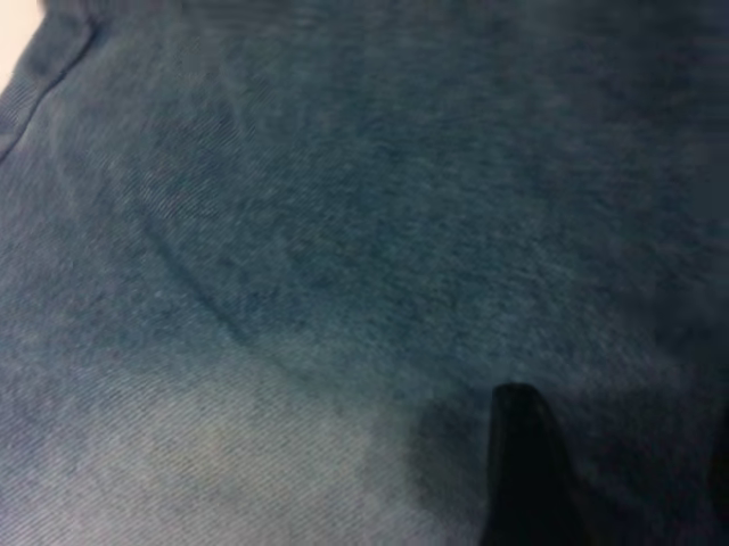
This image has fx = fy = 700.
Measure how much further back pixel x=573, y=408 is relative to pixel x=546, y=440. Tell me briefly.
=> Roughly 0.029m farther from the camera.
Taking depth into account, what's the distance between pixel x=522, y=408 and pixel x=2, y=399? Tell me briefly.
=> 0.123m or so.
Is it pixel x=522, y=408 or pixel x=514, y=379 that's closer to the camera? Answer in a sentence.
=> Pixel x=522, y=408 sits closer.
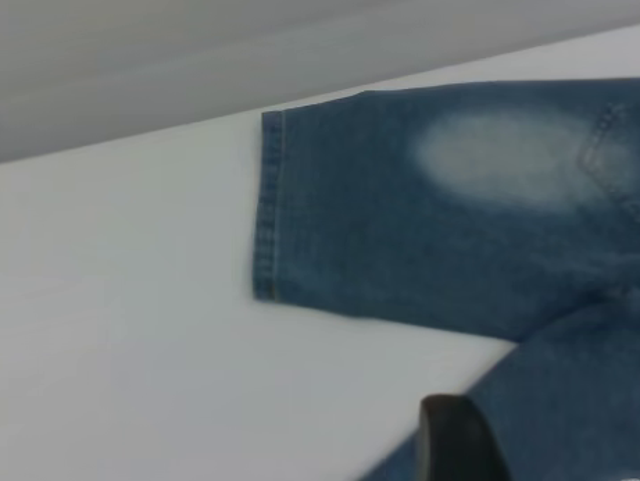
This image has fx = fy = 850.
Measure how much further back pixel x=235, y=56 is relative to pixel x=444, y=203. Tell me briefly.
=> Roughly 0.115m farther from the camera.
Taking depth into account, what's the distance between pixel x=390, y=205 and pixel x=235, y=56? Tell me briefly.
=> 0.214m or so.
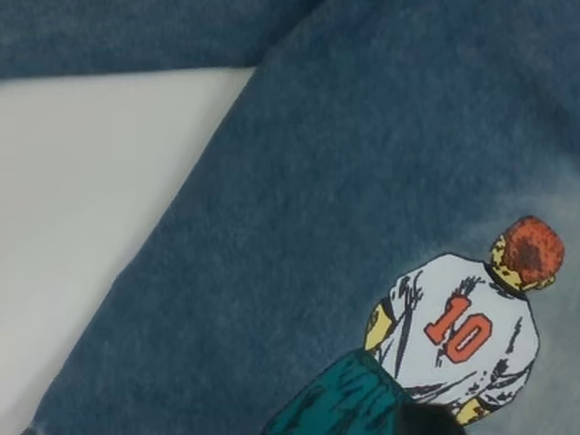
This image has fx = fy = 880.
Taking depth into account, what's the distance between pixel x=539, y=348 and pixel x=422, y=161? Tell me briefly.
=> 0.086m or so.
